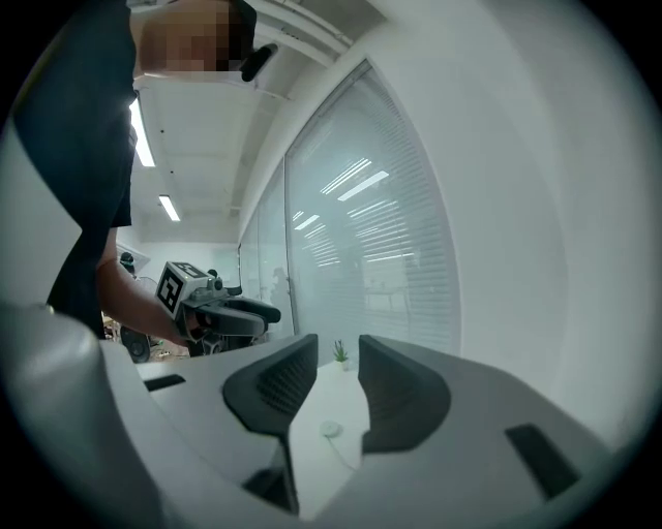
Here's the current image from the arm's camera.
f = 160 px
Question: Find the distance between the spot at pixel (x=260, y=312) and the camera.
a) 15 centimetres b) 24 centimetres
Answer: b)

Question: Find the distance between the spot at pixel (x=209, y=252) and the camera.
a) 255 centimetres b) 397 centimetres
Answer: b)

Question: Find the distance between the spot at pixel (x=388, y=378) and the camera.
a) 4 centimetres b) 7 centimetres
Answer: b)

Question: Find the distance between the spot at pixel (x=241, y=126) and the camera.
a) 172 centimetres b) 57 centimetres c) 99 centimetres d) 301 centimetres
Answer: a)

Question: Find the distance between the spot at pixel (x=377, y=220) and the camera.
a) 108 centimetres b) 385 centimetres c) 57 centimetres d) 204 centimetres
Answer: c)

